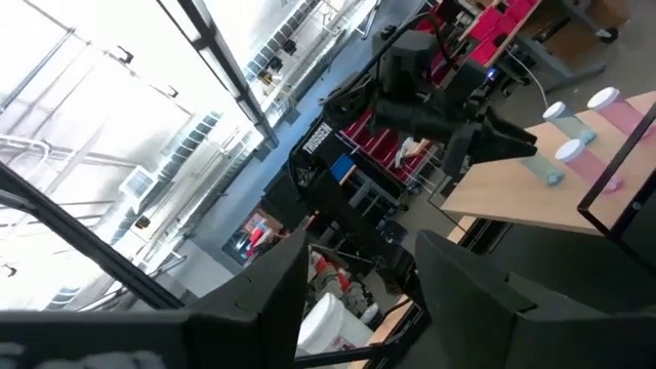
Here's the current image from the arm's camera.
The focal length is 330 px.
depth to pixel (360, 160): 175 inches.
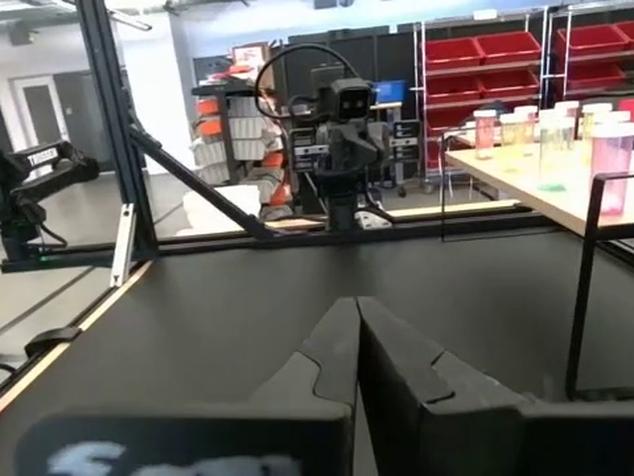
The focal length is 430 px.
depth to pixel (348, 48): 174 inches.
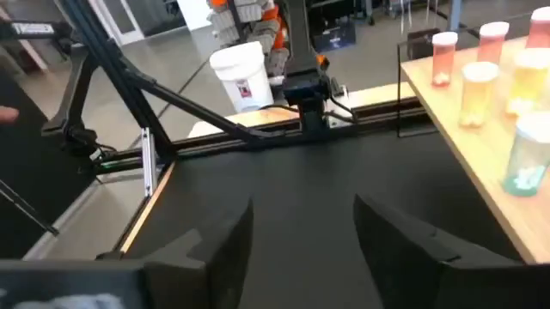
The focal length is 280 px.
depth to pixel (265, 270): 15 inches.
